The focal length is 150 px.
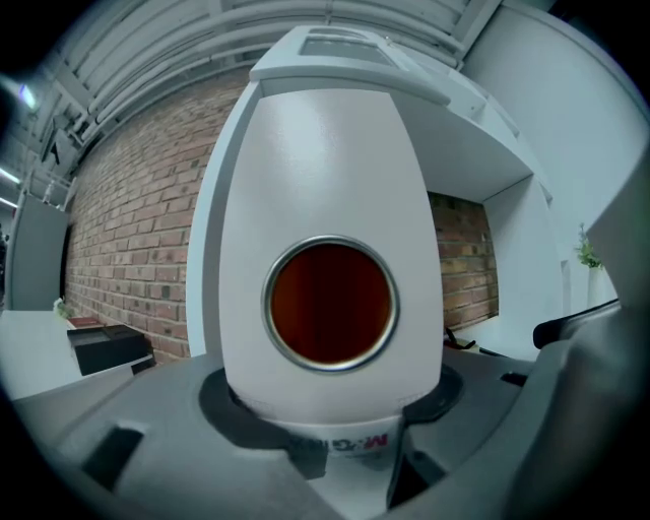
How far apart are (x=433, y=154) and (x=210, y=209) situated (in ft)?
1.328

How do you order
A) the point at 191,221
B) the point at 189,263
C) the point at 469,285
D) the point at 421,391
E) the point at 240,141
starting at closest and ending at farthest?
the point at 421,391, the point at 189,263, the point at 240,141, the point at 191,221, the point at 469,285

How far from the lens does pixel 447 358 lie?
6.1 cm

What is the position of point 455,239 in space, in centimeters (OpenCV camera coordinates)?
(44.6, -7.8, 46.1)

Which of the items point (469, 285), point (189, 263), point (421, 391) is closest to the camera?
point (421, 391)

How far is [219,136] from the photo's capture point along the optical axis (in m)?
0.103

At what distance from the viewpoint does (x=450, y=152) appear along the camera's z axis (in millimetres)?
243

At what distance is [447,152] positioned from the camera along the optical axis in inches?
9.68

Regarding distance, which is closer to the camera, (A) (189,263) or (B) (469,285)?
(A) (189,263)

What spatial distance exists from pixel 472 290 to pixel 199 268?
71.2cm

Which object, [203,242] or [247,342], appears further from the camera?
[203,242]

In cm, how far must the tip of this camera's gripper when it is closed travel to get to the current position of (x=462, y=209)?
68.9

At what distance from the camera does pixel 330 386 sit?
56mm

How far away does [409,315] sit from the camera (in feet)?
0.200

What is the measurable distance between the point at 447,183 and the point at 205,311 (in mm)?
559

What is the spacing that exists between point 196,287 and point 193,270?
0.040 feet

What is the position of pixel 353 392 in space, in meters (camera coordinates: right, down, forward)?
(0.010, 0.059, 0.056)

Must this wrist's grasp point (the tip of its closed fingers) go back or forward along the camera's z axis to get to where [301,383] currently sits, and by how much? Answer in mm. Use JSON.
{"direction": "back", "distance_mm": 53}

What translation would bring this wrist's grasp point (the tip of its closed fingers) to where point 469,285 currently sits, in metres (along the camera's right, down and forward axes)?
(0.494, 0.037, 0.332)

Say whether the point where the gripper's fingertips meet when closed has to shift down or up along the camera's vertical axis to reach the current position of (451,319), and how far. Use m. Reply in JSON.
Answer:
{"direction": "down", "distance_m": 0.141}

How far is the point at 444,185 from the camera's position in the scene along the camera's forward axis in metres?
0.363

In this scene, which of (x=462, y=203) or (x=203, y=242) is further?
(x=462, y=203)

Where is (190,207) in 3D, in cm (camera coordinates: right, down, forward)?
(-46.2, -17.6, 38.8)

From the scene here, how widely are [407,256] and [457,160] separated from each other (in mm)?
402

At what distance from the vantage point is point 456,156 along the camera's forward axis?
251mm

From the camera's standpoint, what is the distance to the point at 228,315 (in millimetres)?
61

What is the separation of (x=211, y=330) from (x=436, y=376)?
139mm
